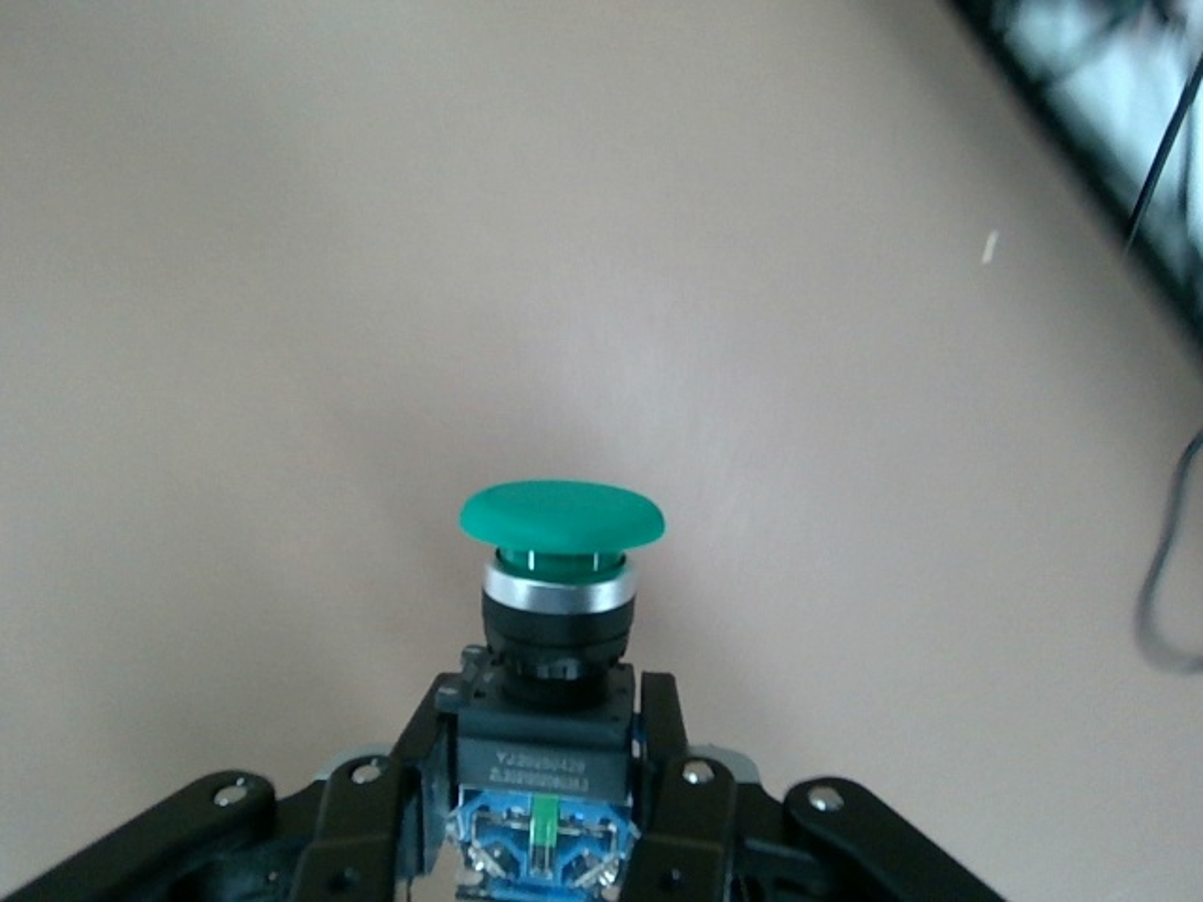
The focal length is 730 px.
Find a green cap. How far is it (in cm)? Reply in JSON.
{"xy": [557, 530], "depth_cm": 12.5}
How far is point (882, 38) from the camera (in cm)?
39.9
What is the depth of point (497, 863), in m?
0.132
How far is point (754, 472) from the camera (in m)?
0.402
